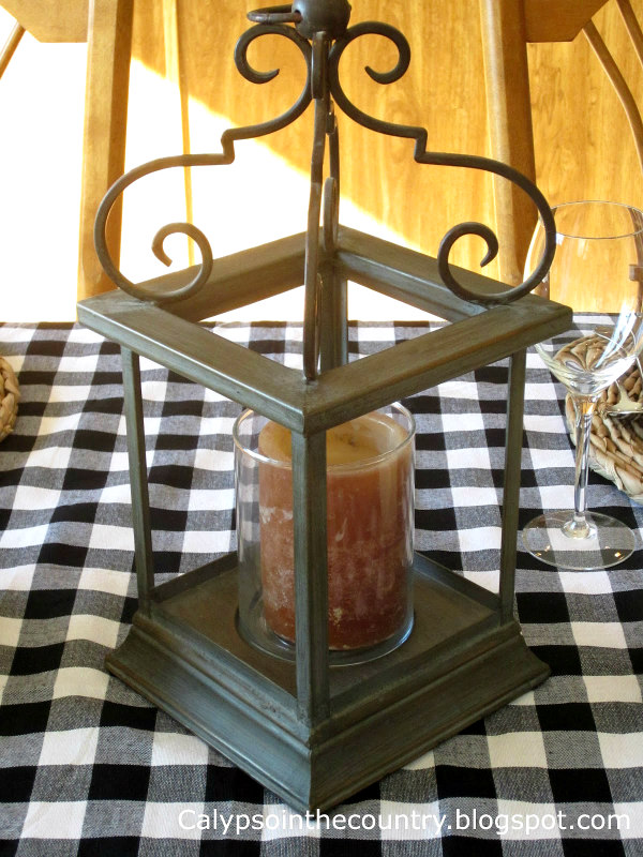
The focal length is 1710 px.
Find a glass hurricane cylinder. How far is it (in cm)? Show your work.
Pixel: (348, 535)
Opposite edges: (331, 661), (333, 427)
Size in pixels = √((333 − 331)² + (661 − 427)²) = 234 px
Actual size ≈ 13.2 cm
Depth = focal length × actual size ÷ size in pixels = 1710 × 13.2 ÷ 234 = 96.5 cm
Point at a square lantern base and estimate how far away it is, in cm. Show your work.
Pixel: (361, 695)
Opposite edges: (110, 670), (538, 682)
Size in pixels = √((538 − 110)² + (682 − 670)²) = 428 px
Actual size ≈ 24.8 cm
Depth = focal length × actual size ÷ size in pixels = 1710 × 24.8 ÷ 428 = 99.1 cm
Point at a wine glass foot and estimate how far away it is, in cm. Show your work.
Pixel: (574, 547)
Opposite edges: (522, 538), (634, 545)
Size in pixels = √((634 − 522)² + (545 − 538)²) = 112 px
Actual size ≈ 7.6 cm
Depth = focal length × actual size ÷ size in pixels = 1710 × 7.6 ÷ 112 = 116.0 cm
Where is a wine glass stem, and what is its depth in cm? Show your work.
Pixel: (581, 467)
Opposite edges: (578, 538), (584, 396)
Size in pixels = √((584 − 578)² + (538 − 396)²) = 142 px
Actual size ≈ 9.5 cm
Depth = focal length × actual size ÷ size in pixels = 1710 × 9.5 ÷ 142 = 114.4 cm
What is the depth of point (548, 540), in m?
1.152
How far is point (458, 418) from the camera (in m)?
1.281
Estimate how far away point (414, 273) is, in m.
0.981
